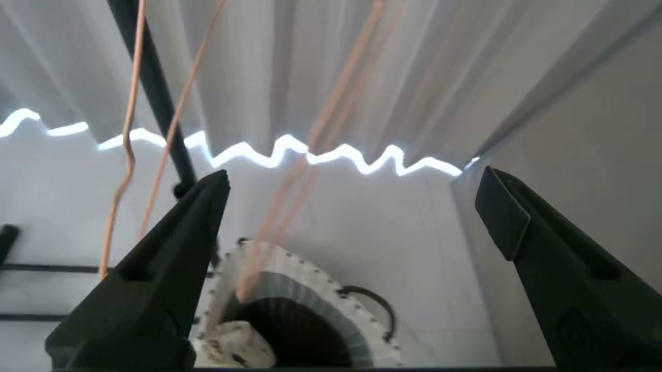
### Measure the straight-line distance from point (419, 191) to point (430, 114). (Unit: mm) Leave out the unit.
357

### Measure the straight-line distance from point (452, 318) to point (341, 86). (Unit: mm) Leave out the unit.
919

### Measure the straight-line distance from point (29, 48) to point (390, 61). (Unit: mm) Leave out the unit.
1034

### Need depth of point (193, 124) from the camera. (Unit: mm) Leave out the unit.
1273

